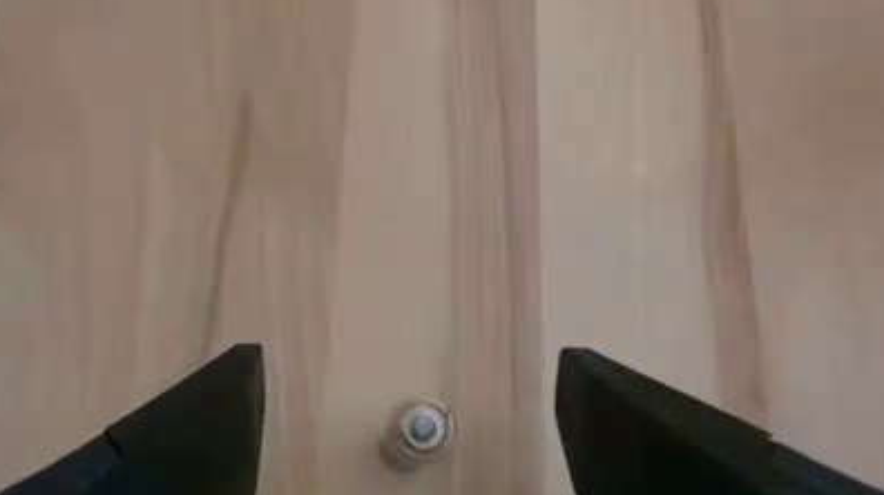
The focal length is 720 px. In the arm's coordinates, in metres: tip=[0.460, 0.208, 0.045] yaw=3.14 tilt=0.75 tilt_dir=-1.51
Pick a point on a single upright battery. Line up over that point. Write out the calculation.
Single upright battery: pixel (416, 431)
Going straight down, the gripper lands at: (414, 414)
Error right in the picture ≈ 0.001 m
Error up in the picture ≈ -0.004 m
Picture right, in the arm's axes = (cos(yaw), sin(yaw)) = (cos(3.14), sin(3.14)) = (-1.000, 0.002)
Picture up, in the arm's axes = (-sin(yaw), cos(yaw)) = (-0.002, -1.000)
Move = error right × picture right + error up × picture up = 0.001 × (-1.000, 0.002) + (-0.004) × (-0.002, -1.000) = (-0.001, 0.004) m
Target = tip + move = (0.460, 0.208) + (-0.001, 0.004) = (0.459, 0.212) m
Distance to move = √((-0.001)² + 0.004²) = 0.004 m
Lined up before the move (within 0.02 m)? 0.004 < 0.02, so yes
